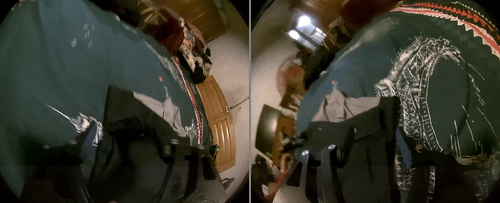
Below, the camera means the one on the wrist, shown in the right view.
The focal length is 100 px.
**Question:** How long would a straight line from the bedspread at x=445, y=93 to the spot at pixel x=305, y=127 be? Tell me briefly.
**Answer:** roughly 68.4 centimeters

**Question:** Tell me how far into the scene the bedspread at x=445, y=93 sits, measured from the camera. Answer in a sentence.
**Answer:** It's roughly 13.0 centimeters from the lens.

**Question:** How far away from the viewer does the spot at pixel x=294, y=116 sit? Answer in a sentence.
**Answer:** The depth is 144.4 centimeters.

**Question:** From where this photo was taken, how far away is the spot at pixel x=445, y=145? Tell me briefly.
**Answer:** Depth: 10.4 centimeters.

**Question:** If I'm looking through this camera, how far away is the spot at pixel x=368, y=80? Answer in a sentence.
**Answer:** It's 28.7 centimeters away.

